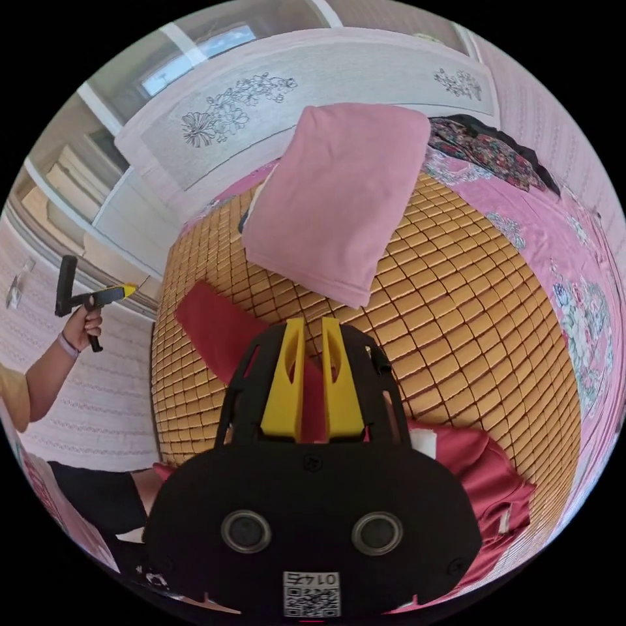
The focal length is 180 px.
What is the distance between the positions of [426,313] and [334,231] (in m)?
0.152

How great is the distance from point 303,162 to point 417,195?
0.775 feet

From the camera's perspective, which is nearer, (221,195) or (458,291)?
(458,291)

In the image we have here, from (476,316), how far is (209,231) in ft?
2.117

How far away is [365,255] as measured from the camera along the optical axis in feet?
0.631

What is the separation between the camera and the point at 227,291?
0.327 metres

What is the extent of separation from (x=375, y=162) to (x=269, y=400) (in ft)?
0.846

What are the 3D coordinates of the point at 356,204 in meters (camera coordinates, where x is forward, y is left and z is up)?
(0.183, -0.049, 0.133)

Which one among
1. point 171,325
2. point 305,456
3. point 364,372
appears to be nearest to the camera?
point 305,456

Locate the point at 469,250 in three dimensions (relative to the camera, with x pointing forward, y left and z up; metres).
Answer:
(0.213, -0.245, 0.109)

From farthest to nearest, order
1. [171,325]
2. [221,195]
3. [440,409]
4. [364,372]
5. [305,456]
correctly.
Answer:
[221,195]
[171,325]
[440,409]
[364,372]
[305,456]

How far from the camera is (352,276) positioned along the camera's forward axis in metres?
0.199

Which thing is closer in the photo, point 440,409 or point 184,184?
point 440,409

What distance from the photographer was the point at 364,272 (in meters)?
0.197

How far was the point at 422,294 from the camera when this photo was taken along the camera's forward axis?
21.7cm

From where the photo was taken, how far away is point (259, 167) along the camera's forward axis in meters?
0.503

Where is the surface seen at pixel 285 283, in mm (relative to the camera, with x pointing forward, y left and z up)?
(289, 47, 58)

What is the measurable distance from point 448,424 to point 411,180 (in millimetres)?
294

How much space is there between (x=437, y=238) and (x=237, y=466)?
34.2 cm

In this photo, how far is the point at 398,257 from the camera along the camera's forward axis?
24.5cm

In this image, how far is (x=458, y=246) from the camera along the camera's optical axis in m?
0.220

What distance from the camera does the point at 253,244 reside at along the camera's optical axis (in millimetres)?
260
